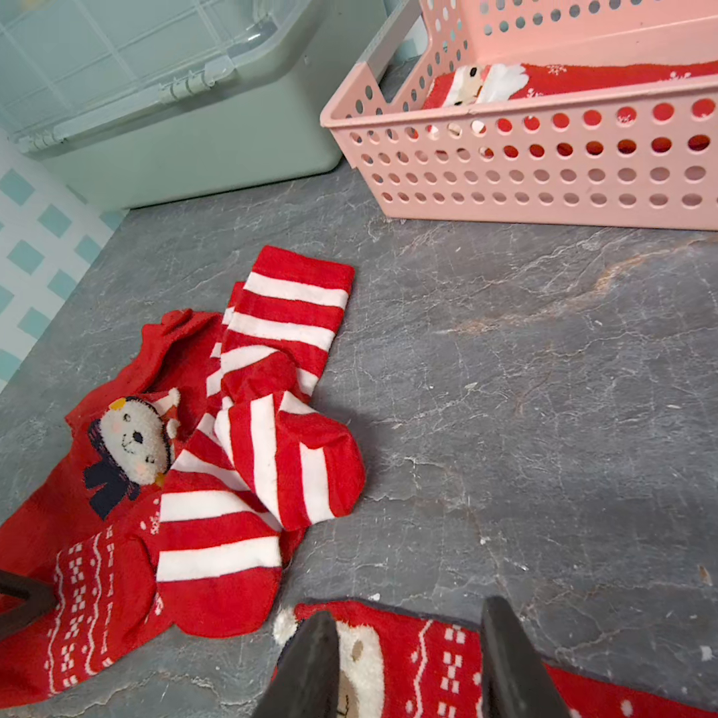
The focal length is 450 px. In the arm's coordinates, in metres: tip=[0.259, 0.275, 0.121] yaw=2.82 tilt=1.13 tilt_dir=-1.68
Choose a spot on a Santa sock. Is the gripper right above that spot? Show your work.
Santa sock: at (267, 473)
Going straight down, the gripper lands at: (515, 690)
Offset right in the picture ≈ -0.117 m
Offset up in the picture ≈ 0.096 m
Picture right, in the arm's axes = (cos(yaw), sin(yaw)) = (cos(2.82), sin(2.82)) = (-0.949, 0.316)
Picture up, in the arm's axes = (-sin(yaw), cos(yaw)) = (-0.316, -0.949)
Move = offset right × picture right + offset up × picture up = -0.117 × (-0.949, 0.316) + 0.096 × (-0.316, -0.949) = (0.081, -0.128) m
New position = tip + move = (0.259, 0.275) + (0.081, -0.128) = (0.340, 0.147) m
Length of the move = √(0.081² + (-0.128)²) = 0.151 m
Lined up (within 0.02 m)? 0.151 ≥ 0.02, so no
